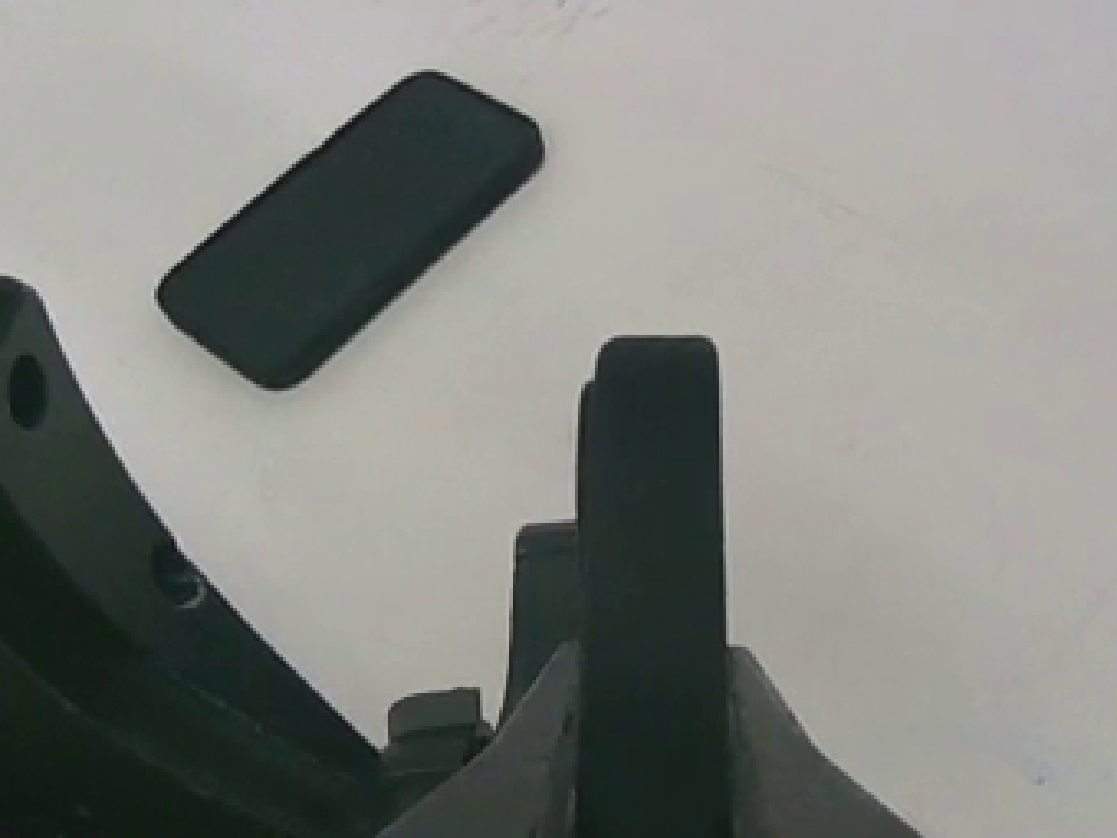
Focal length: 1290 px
What size is the phone along its longest edge, in cm? Roughly is fine.
Answer: 15 cm
Compute the depth of the phone in camera coordinates. (in cm) Roughly is fine.
Answer: 49 cm
